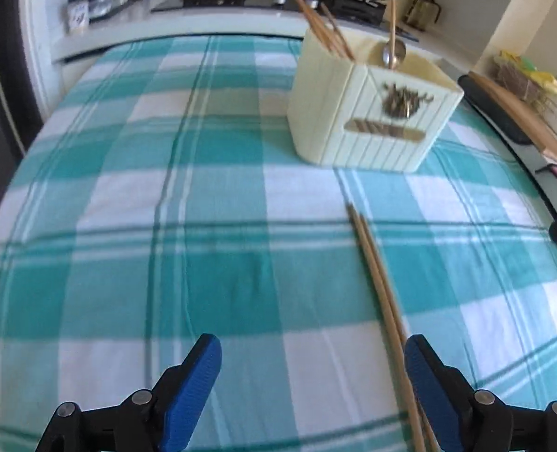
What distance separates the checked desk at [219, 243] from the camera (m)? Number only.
0.233
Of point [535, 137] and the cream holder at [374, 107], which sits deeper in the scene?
point [535, 137]
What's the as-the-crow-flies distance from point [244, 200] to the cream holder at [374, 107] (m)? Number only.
0.149
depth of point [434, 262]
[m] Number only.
0.252
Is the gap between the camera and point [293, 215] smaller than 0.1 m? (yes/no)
No.
